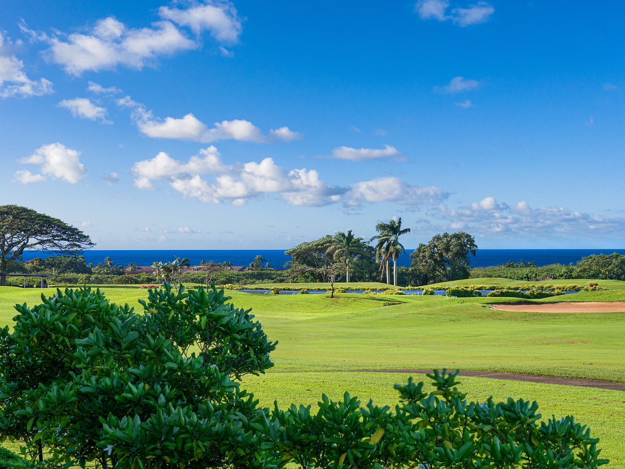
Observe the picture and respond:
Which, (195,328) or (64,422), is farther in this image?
(195,328)

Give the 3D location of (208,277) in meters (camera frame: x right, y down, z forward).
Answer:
(-11.40, 4.73, 52.24)

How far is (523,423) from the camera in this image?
2.90m

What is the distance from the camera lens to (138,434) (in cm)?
277

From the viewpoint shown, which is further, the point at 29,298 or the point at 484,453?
the point at 29,298

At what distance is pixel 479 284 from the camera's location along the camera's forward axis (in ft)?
184

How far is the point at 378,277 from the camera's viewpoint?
77.7 metres

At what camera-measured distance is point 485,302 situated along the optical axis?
116 feet

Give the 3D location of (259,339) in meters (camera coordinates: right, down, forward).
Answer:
(-0.45, 0.88, 4.01)

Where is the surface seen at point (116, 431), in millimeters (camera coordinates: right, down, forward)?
(-1116, 1120, 2712)

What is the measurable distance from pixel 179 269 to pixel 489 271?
2030 inches

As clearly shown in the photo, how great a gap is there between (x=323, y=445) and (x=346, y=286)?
55544 mm

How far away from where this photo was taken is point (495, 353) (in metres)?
17.9

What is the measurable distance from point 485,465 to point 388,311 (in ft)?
107

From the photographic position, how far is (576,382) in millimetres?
12371

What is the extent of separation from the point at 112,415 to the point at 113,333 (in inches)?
29.2

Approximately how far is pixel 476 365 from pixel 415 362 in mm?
1838

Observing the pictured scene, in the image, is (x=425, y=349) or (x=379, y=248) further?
(x=379, y=248)

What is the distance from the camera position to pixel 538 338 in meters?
22.0

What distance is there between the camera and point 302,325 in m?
29.2

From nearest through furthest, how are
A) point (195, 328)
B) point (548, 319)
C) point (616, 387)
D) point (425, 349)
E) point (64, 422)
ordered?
point (64, 422), point (195, 328), point (616, 387), point (425, 349), point (548, 319)

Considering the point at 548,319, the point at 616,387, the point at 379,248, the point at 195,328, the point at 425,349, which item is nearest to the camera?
the point at 195,328

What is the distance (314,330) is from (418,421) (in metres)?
24.0
